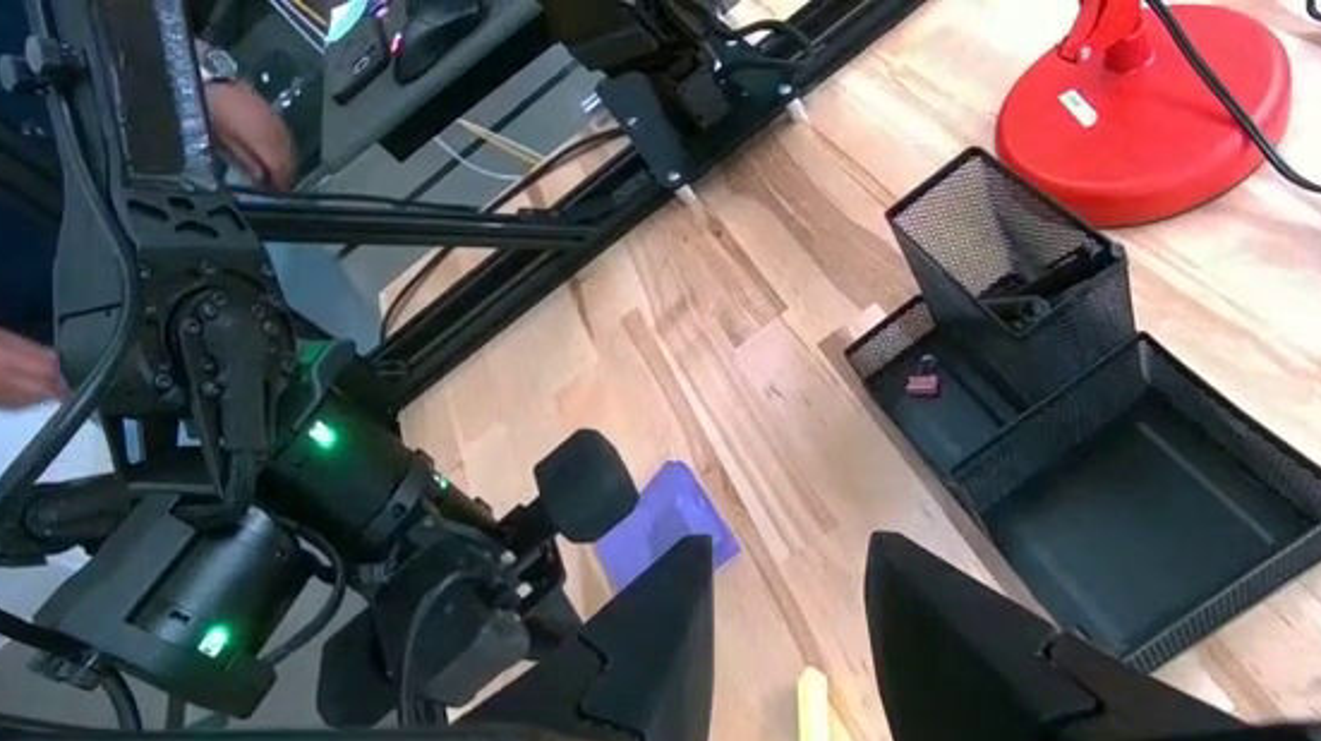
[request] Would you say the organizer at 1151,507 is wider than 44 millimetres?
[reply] Yes
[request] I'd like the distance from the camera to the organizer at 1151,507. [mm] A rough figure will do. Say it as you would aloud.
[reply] Three hundred forty-four millimetres
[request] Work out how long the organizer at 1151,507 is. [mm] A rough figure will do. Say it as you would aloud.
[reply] Two hundred fifteen millimetres
